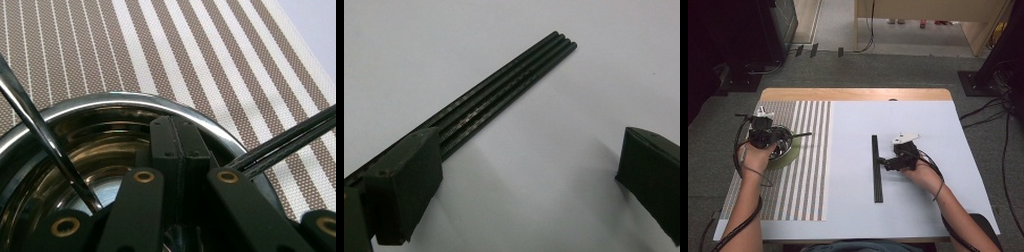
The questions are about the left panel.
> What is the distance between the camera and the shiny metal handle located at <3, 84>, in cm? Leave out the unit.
9.6
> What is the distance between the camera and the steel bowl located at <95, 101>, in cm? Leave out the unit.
11.3
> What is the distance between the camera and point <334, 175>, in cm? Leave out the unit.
17.3
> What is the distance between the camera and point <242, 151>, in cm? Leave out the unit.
9.7
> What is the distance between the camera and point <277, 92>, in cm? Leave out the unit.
19.5
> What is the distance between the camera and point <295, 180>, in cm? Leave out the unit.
16.8
